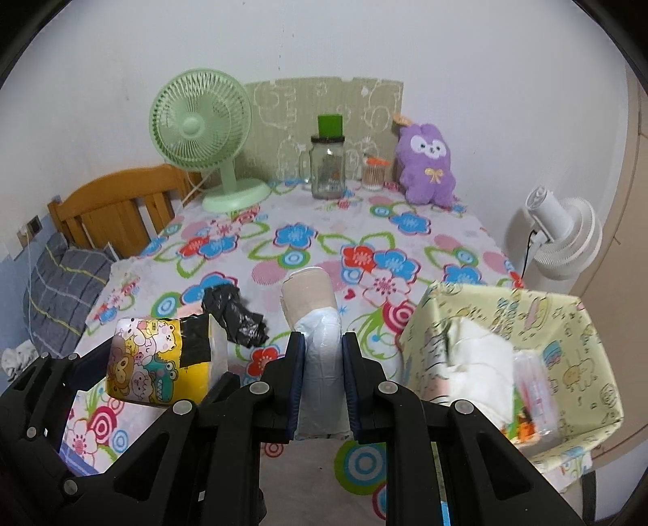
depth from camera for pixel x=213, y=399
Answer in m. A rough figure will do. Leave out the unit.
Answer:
0.09
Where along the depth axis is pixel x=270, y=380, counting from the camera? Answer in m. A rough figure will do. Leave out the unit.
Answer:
0.08
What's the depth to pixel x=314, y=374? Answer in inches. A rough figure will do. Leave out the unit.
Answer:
4
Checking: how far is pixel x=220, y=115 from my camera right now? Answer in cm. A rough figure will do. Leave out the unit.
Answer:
35
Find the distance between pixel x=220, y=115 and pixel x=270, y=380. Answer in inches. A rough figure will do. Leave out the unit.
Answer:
17
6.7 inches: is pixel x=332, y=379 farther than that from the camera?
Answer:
no
